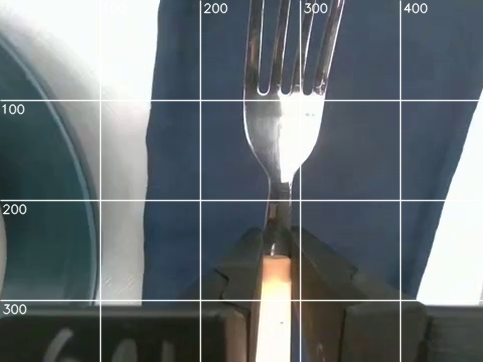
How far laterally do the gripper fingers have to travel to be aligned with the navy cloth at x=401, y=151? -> 54 mm right.
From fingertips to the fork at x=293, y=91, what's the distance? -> 49 mm.
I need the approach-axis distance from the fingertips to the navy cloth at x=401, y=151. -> 33 mm.
